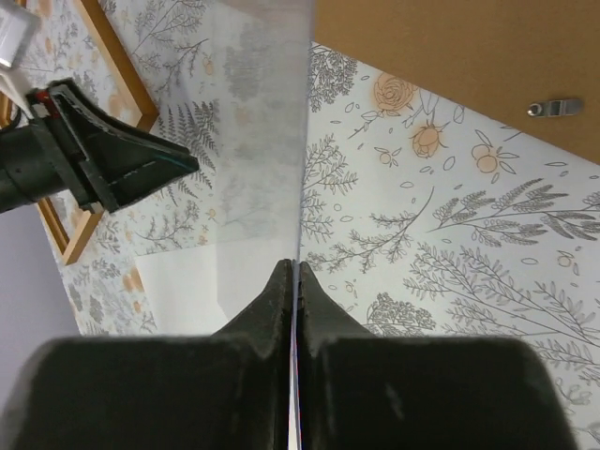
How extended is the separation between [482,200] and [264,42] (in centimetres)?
20.0

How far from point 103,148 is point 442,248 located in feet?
0.863

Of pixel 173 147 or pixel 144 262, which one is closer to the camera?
pixel 173 147

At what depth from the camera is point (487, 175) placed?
213 millimetres

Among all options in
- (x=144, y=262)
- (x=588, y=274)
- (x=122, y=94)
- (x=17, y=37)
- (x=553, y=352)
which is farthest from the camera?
(x=144, y=262)

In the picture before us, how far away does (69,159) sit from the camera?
0.276 metres

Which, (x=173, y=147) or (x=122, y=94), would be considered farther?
(x=122, y=94)

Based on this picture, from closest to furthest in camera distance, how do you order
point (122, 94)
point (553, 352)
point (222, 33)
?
1. point (553, 352)
2. point (222, 33)
3. point (122, 94)

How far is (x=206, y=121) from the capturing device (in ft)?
1.164

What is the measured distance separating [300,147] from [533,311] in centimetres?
19.5

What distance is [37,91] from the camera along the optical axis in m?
0.263

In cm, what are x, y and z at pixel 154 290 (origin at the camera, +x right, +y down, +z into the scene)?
(-20.3, 9.0, 51.4)

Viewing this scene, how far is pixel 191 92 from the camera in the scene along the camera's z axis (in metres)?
0.358

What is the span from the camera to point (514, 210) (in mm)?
209

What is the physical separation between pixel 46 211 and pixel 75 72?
1.022 ft

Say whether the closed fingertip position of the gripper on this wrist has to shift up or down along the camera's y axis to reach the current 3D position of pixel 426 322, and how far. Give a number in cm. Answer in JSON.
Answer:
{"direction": "down", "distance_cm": 5.1}

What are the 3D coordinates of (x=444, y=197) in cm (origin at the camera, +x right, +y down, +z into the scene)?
(9.3, -1.8, 23.2)

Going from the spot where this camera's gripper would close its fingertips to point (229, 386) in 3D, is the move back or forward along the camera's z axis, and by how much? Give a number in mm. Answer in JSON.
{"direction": "back", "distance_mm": 117}

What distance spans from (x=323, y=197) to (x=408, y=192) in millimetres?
70

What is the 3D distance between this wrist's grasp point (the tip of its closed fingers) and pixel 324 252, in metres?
0.157

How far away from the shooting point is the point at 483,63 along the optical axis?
0.655 feet

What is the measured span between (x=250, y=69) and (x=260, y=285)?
199mm

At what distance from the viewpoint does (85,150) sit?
0.275m

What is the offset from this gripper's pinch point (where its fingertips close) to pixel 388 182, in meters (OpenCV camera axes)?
(0.064, -0.048, 0.104)

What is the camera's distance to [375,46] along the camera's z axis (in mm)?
234

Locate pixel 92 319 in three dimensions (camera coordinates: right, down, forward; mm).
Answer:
(-403, 182, 713)

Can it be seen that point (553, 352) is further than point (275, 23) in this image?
No
